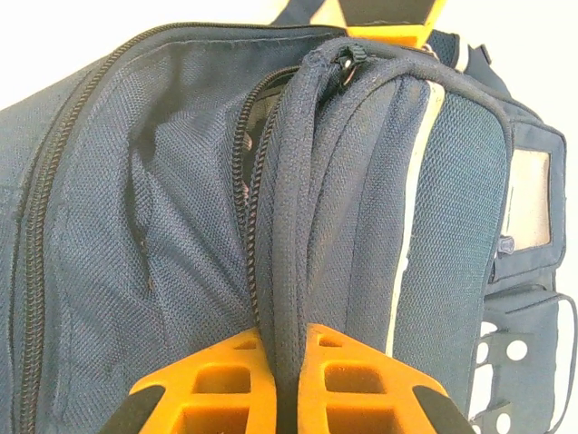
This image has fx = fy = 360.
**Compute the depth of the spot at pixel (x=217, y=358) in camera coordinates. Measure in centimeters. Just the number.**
7.3

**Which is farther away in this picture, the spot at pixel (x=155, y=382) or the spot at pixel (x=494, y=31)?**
spot at pixel (x=494, y=31)

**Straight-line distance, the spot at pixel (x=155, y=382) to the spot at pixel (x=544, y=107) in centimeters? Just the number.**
52.2

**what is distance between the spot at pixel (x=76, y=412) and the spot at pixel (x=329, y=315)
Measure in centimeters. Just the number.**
8.0

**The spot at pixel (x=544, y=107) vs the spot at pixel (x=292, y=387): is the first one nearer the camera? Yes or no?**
no

